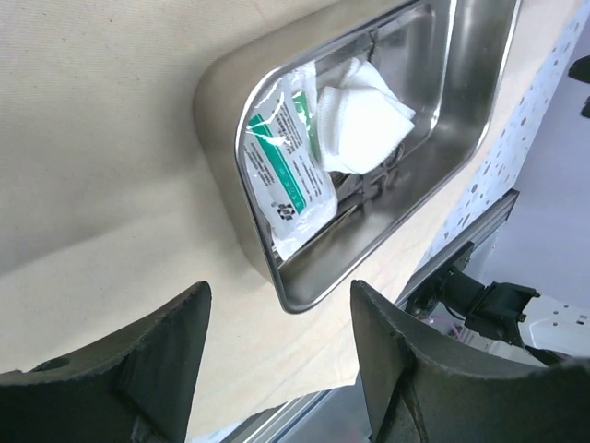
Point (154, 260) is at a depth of 19 cm.
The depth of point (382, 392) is 10 cm.
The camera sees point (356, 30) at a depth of 14 cm.
